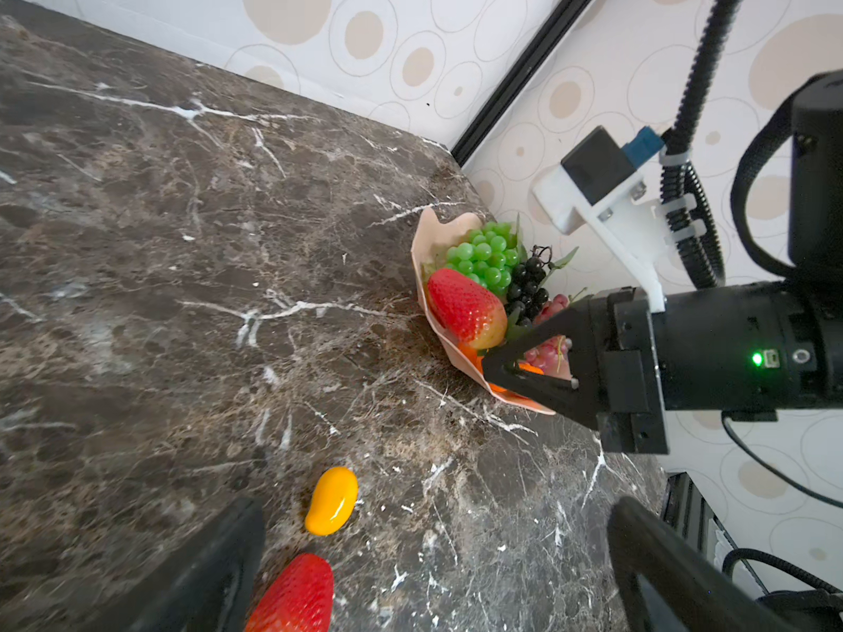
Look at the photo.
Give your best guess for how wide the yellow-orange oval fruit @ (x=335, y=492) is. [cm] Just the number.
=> 2.6
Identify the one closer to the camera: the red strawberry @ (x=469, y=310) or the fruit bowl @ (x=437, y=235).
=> red strawberry
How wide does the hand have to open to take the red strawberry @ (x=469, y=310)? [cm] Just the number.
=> 3.5
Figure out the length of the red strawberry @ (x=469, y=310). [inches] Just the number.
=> 2.5
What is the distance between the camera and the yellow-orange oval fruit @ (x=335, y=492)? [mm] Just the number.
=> 223
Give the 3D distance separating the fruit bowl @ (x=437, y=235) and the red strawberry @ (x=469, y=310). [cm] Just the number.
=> 21.7
